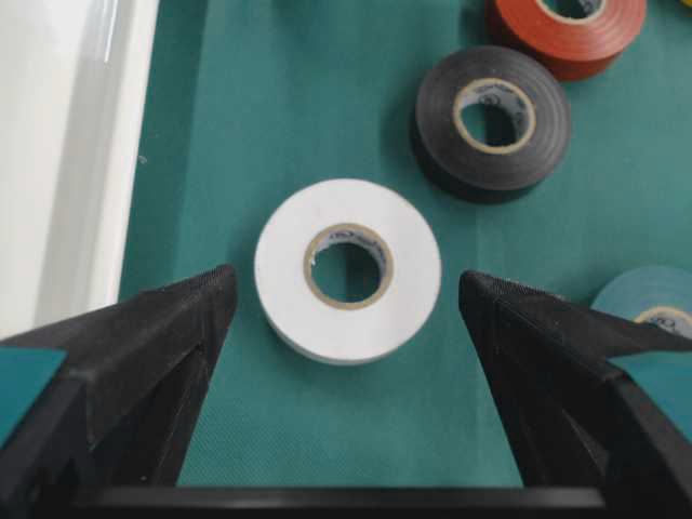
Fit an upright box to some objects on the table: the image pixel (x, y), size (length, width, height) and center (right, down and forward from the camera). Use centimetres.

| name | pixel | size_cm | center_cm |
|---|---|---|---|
| black tape roll | [539, 106] | [7.0, 6.6, 1.9] | [6.3, -5.9, 30.9] |

